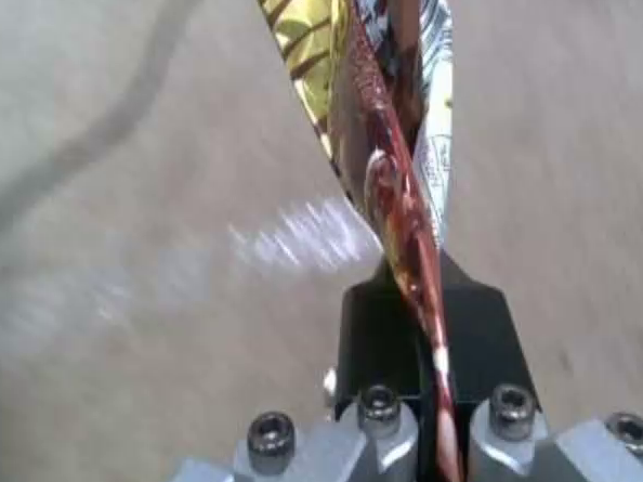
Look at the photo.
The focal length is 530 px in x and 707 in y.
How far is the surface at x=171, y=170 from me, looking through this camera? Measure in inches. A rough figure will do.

Approx. 19 in

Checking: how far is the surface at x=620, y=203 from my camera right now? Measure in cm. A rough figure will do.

Approx. 41 cm

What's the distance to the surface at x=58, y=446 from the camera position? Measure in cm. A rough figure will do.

Approx. 39 cm

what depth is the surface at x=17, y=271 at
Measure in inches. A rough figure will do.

Approx. 18 in

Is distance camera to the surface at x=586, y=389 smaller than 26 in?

Yes

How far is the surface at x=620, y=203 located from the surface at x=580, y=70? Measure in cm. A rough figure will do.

Approx. 11 cm

